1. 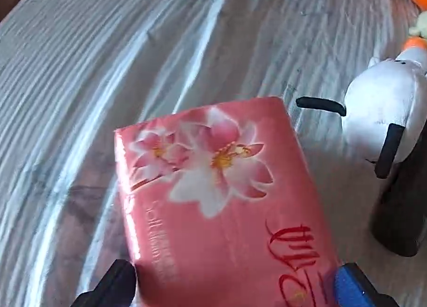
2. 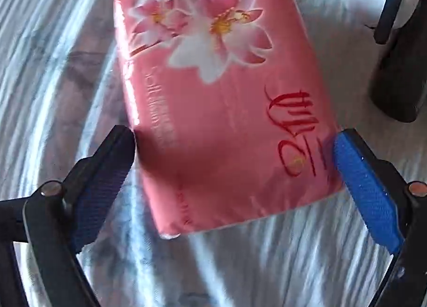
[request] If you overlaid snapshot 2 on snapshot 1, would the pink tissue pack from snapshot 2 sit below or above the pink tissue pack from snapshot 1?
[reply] above
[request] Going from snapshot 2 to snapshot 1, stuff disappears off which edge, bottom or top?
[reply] bottom
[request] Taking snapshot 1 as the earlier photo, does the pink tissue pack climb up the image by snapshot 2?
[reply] yes
